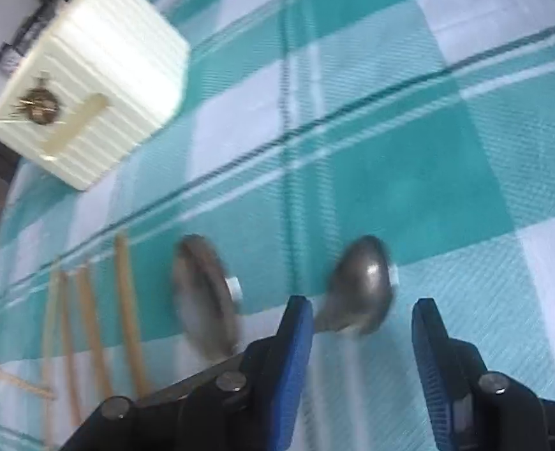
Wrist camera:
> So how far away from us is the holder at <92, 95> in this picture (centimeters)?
27.3 cm
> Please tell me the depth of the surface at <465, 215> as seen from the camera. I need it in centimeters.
14.3 cm
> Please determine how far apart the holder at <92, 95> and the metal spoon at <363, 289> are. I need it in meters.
0.256 m
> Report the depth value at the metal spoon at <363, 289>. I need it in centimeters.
13.8 cm
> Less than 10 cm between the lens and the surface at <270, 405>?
yes
